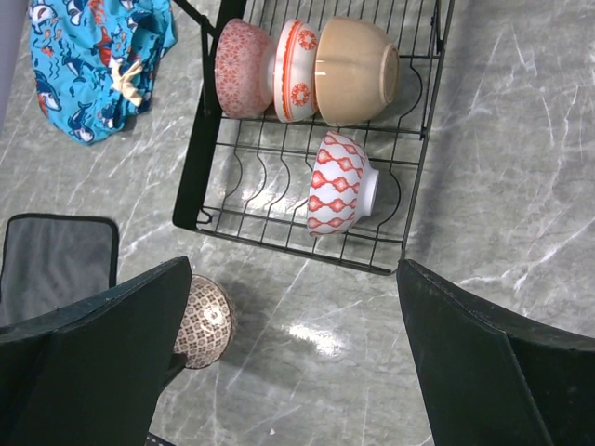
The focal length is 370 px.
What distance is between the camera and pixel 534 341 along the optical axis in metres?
0.07

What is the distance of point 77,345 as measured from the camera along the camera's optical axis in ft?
0.25

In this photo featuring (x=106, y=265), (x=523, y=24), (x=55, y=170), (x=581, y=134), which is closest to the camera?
(x=581, y=134)

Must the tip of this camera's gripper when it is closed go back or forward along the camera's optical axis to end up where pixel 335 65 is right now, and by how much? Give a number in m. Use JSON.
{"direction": "forward", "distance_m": 0.204}

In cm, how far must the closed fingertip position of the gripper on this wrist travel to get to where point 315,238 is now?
32.0

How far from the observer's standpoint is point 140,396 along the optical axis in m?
0.11

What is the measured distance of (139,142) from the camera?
1.933 ft

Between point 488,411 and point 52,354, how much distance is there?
0.09 meters

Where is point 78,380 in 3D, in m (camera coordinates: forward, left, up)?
(0.078, 0.049, -0.034)

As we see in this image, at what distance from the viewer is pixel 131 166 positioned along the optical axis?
591mm

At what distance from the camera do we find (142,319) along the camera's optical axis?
0.352 ft

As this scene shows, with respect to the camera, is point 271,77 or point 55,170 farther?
point 55,170

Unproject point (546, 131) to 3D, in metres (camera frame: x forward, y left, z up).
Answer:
(0.389, -0.260, 0.096)

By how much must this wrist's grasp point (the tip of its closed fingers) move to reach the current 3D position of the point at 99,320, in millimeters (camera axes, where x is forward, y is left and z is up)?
(-64, 43, -5)

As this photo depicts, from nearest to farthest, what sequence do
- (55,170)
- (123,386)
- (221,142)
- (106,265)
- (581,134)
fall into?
(123,386), (581,134), (221,142), (106,265), (55,170)

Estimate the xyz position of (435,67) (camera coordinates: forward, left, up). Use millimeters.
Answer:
(429, -155, 181)

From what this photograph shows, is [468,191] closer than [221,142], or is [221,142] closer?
[468,191]

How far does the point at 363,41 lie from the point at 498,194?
219 millimetres

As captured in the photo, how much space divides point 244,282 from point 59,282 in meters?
0.36

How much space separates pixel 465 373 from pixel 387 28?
1.545 ft

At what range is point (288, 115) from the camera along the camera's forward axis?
41.5 cm

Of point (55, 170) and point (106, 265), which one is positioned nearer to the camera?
point (106, 265)

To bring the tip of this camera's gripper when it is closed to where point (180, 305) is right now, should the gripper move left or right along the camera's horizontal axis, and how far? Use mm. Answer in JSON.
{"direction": "left", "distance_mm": 42}

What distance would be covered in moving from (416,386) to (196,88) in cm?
50.9

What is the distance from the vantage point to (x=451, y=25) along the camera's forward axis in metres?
0.43

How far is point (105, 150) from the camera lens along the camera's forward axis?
0.61 meters

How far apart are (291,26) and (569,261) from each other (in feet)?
1.24
